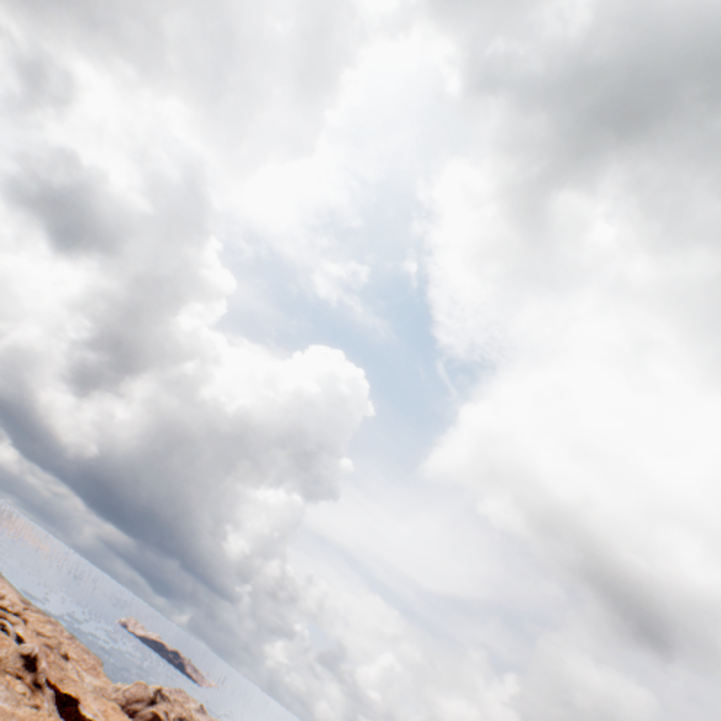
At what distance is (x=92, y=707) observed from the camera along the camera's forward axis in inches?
2638

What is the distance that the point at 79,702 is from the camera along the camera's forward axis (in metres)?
62.6

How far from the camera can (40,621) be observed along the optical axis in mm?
75460

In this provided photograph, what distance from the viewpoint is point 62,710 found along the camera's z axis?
6171cm

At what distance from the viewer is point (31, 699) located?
51390mm

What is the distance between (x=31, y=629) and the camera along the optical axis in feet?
216

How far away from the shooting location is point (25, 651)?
5453 cm
